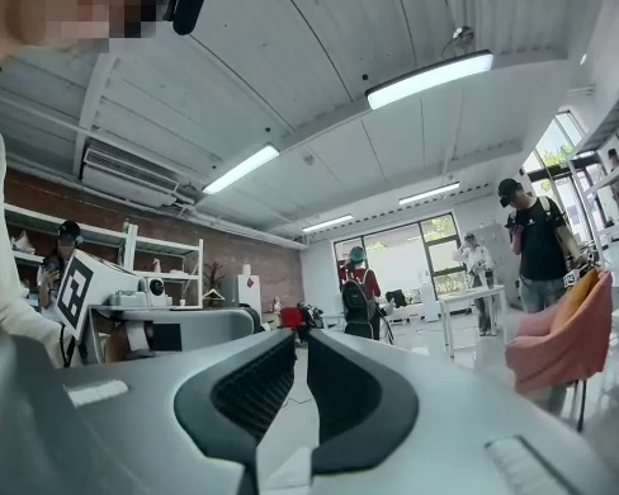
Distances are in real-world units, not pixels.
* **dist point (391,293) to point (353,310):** 10.2 feet
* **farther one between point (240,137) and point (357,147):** Point (357,147)
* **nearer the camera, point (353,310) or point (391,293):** Point (353,310)
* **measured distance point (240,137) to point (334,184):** 5.9 feet
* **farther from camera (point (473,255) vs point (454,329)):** Point (454,329)
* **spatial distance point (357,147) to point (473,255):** 7.8 feet
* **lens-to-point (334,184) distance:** 10.7 feet
